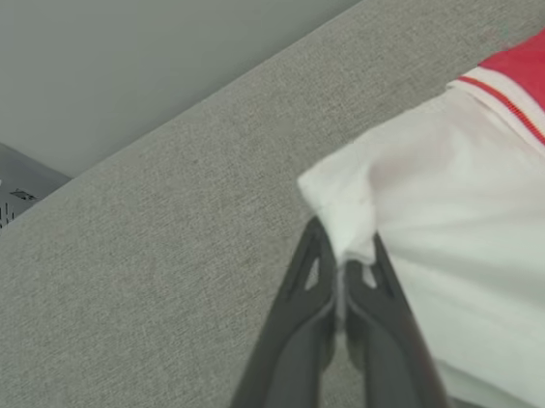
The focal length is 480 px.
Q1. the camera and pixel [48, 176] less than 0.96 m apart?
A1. Yes.

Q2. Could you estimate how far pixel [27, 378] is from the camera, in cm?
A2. Around 22.9 cm.

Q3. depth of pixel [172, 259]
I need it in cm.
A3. The depth is 22.1 cm.

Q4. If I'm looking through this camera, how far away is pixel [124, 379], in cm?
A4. 20.4 cm or so.

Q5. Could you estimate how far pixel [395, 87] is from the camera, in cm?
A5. It's roughly 21.4 cm from the lens.

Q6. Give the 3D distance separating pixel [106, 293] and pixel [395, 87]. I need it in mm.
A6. It comes to 166 mm.

